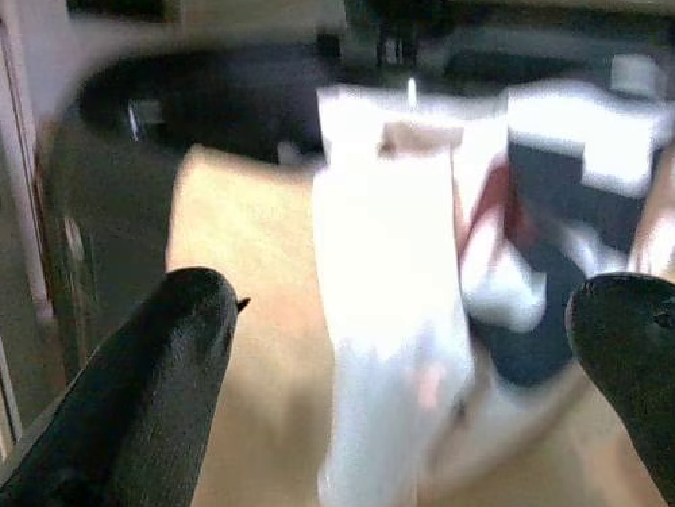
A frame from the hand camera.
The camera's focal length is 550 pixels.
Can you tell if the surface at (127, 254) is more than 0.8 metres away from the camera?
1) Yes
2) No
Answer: 2)
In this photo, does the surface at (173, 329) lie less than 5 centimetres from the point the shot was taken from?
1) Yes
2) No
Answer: 2)
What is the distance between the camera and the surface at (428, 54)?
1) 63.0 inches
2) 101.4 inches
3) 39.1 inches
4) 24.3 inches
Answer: 4)
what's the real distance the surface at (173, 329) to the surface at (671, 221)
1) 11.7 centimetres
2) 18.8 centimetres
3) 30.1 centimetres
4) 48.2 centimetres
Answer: 2)
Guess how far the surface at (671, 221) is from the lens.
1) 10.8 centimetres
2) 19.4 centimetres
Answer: 2)
